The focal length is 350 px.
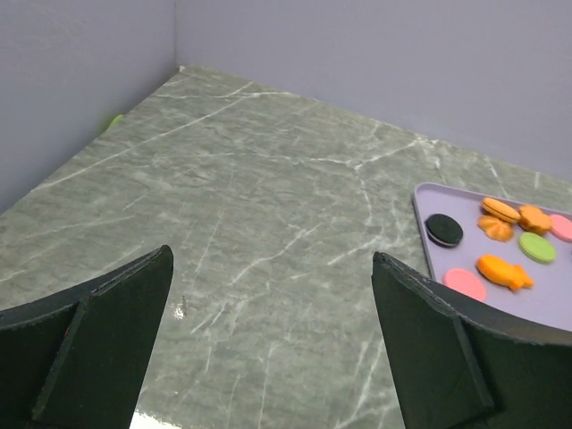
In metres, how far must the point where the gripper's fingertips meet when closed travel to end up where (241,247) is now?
0.209

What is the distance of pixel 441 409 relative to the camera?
84 mm

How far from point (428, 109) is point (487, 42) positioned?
119 mm

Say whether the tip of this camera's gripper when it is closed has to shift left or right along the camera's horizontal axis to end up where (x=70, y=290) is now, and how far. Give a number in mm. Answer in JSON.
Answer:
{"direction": "left", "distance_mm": 54}

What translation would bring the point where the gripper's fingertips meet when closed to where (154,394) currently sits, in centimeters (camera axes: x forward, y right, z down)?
(9.9, -8.8, 11.0)

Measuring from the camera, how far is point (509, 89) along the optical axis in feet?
1.703

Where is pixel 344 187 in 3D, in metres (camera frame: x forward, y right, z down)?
(0.454, 0.077, -0.038)

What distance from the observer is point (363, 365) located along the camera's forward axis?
0.293 metres

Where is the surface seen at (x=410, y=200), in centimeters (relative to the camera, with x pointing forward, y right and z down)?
(46.2, 16.6, -2.1)

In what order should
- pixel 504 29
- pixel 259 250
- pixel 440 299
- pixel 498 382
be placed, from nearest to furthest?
pixel 498 382
pixel 440 299
pixel 259 250
pixel 504 29

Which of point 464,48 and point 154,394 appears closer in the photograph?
point 154,394

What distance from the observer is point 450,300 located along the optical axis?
92 millimetres

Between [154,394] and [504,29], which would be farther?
[504,29]

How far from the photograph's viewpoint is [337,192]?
44.4 cm

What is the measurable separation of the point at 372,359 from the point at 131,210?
0.273 m

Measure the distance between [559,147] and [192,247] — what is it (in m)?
0.588

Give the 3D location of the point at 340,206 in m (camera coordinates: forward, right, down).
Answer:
(0.426, 0.067, -0.012)

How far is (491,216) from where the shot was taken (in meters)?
0.452

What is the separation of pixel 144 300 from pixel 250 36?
0.548 meters

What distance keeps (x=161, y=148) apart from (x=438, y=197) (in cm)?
36.9

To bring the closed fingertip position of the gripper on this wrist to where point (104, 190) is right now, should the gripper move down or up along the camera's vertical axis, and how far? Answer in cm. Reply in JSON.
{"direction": "up", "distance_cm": 4.5}

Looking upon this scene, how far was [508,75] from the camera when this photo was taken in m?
0.507

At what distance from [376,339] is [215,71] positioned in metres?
0.508

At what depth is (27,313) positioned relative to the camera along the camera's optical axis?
7.8cm

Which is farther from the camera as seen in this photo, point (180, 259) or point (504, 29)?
point (504, 29)

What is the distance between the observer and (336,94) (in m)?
0.591

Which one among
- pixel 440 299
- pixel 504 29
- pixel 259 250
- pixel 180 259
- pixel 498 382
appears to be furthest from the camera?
pixel 504 29
